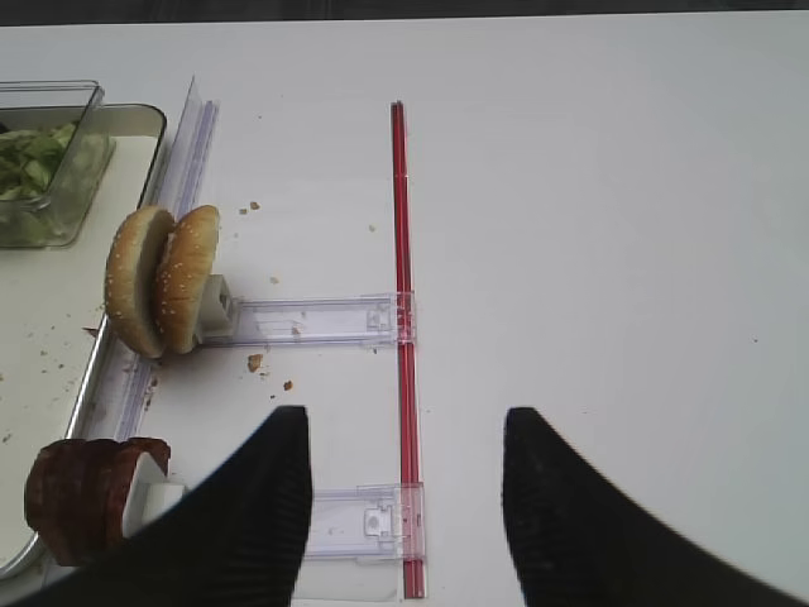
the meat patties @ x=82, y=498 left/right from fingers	left 143mm
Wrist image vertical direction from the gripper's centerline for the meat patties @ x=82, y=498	down
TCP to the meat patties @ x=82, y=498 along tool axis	117mm
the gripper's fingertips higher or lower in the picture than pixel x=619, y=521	higher
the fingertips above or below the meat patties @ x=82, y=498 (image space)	above
